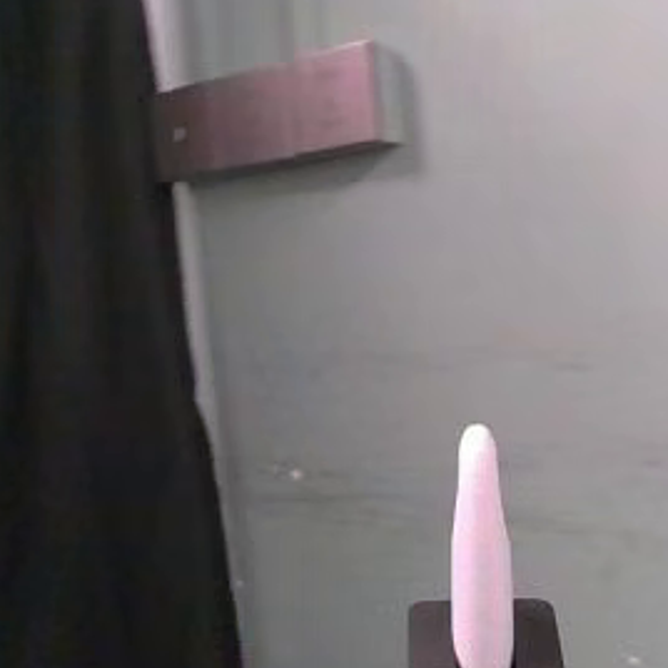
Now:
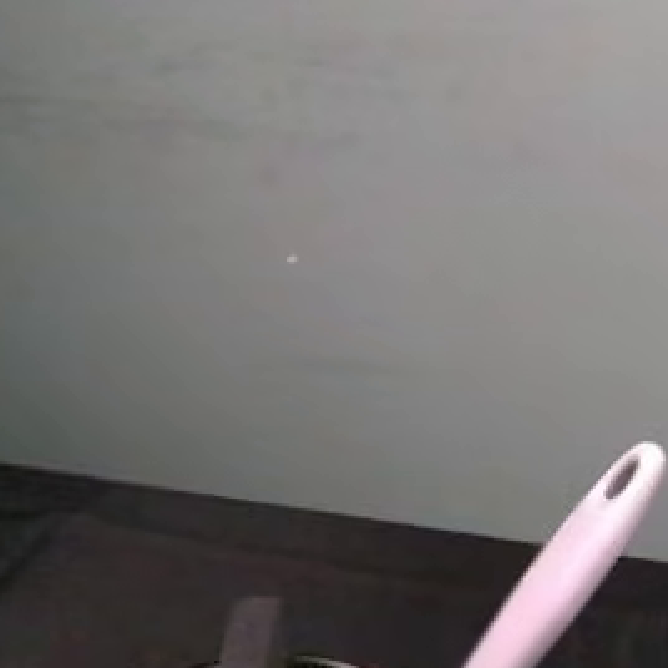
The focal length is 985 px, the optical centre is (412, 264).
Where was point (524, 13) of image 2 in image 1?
out of view
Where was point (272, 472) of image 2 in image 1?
out of view
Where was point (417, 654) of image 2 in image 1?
out of view
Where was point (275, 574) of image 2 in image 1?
out of view
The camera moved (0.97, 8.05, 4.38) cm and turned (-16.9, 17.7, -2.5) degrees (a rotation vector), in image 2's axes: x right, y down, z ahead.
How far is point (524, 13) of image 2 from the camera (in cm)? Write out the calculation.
In image 1: out of view, so can't triangulate
Depth: about 72.4 cm
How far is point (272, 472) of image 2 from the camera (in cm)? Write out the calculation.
In image 1: out of view, so can't triangulate
Depth: about 89.7 cm
